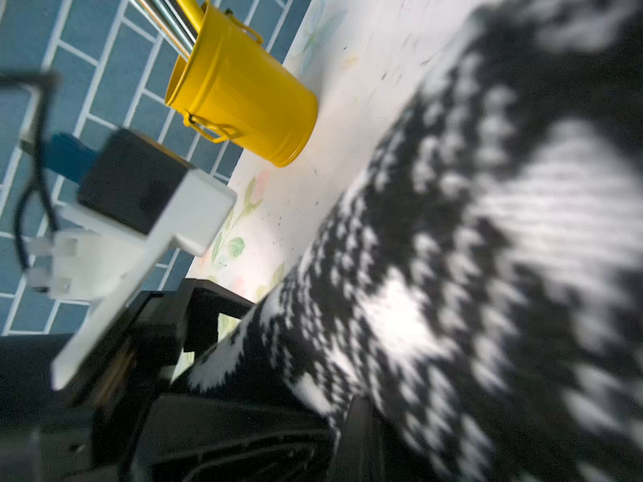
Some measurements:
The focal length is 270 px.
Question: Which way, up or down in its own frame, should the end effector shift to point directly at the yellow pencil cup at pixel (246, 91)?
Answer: Up

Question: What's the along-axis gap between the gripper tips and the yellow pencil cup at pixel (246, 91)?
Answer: 21.8 centimeters

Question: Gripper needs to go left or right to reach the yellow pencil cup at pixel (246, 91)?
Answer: Left

